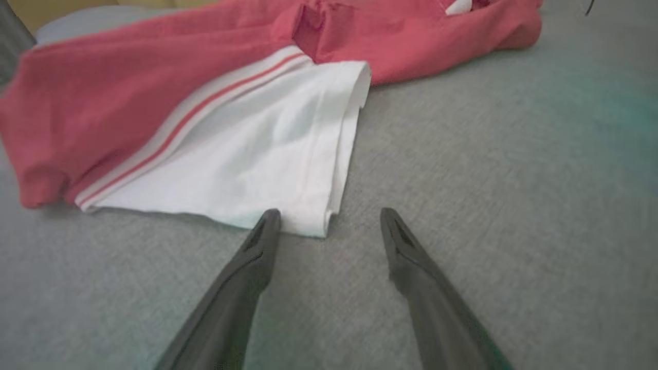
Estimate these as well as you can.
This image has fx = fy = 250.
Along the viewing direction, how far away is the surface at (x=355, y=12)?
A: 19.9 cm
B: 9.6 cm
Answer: A
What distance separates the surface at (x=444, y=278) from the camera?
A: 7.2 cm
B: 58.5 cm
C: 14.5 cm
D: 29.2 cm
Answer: A
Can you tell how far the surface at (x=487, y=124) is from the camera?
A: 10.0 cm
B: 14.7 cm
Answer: B
